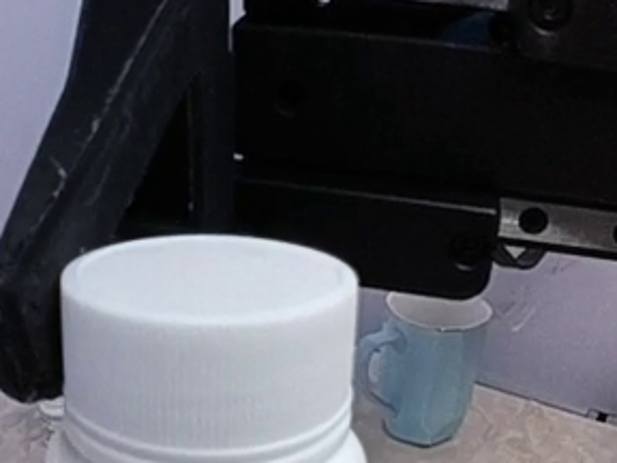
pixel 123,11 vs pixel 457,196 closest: Pixel 123,11
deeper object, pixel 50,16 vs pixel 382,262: Pixel 50,16
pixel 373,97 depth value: 133 millimeters
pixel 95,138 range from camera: 83 millimeters
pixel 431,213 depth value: 135 millimeters
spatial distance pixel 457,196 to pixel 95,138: 74 millimeters
